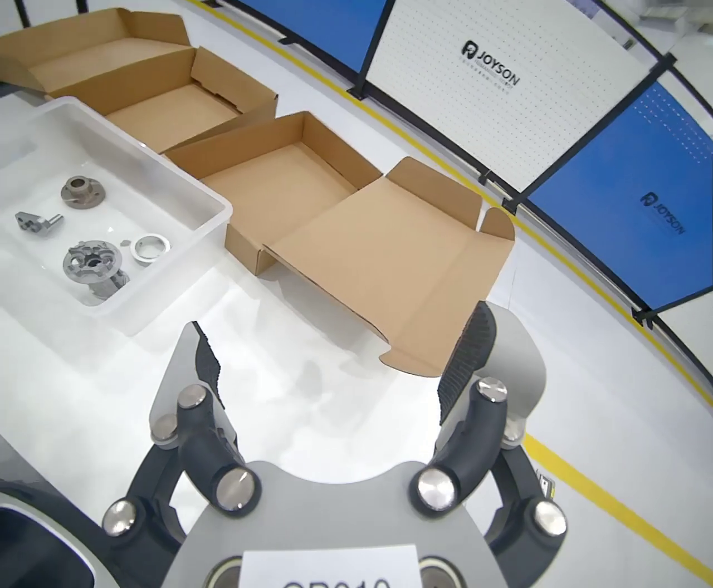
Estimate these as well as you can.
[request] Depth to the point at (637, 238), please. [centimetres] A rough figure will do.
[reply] ~172 centimetres
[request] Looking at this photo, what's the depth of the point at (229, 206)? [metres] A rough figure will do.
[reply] ~0.33 metres
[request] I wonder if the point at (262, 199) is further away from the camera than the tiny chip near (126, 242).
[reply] yes
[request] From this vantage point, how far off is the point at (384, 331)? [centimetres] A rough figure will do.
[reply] ~31 centimetres
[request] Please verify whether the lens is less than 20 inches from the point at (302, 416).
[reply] yes
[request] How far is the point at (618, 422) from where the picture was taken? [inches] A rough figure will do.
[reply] ~48 inches
